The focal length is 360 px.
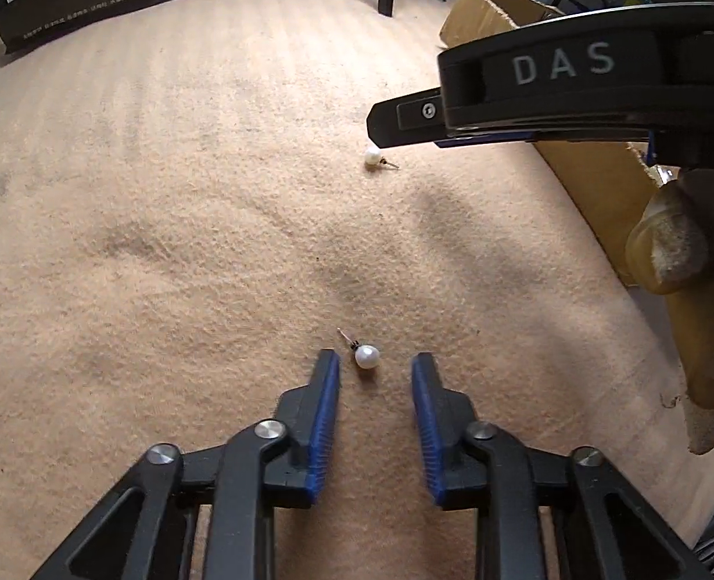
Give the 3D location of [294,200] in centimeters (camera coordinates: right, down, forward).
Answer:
(-2.8, -3.9, 15.3)

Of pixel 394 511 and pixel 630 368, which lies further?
pixel 630 368

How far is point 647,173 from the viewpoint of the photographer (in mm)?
139

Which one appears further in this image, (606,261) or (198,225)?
(606,261)

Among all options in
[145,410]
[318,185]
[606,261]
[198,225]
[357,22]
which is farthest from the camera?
[357,22]

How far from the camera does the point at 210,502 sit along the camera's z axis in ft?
0.232

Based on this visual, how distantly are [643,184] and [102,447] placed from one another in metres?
0.280

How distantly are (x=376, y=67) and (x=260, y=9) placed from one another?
0.123 metres

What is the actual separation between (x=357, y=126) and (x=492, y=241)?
9.5 centimetres

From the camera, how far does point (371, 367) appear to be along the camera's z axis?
0.130 metres

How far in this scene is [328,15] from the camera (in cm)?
23.3

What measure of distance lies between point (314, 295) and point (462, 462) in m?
0.085

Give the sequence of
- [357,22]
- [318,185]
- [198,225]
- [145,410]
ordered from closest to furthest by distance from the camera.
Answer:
[145,410], [198,225], [318,185], [357,22]

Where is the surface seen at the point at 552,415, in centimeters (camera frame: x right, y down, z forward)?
(9.0, 6.0, 14.2)

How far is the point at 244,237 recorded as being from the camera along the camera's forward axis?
14.0 cm

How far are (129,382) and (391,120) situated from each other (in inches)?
5.42

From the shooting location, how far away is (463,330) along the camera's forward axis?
5.82 inches

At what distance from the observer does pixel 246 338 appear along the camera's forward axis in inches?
4.92

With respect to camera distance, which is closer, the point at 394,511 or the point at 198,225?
the point at 394,511

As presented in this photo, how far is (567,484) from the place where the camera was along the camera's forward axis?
6.4cm

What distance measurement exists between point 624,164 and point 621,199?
2.3cm

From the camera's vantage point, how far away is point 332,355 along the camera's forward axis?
118 millimetres

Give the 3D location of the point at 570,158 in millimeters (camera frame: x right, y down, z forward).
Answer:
(137, -83, 189)
